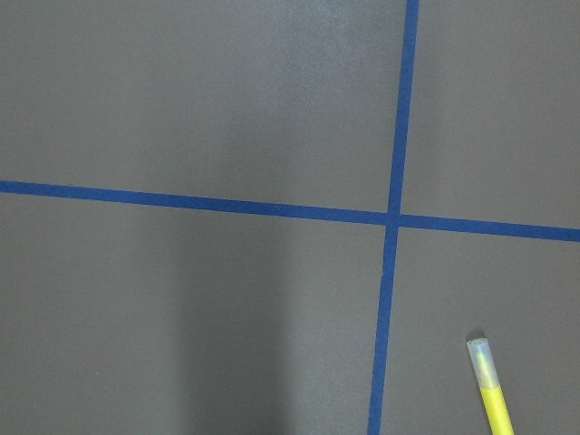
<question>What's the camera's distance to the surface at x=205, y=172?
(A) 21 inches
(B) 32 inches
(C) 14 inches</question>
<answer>C</answer>
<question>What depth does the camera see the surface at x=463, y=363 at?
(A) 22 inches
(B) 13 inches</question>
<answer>B</answer>
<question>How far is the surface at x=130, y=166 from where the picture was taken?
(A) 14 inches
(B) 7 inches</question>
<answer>A</answer>
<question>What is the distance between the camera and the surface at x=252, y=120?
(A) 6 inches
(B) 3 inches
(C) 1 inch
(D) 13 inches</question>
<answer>D</answer>
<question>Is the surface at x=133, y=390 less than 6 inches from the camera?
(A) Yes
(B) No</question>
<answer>B</answer>
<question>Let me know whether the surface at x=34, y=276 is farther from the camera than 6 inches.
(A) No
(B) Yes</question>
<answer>B</answer>
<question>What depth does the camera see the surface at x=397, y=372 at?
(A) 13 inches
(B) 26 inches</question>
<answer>A</answer>
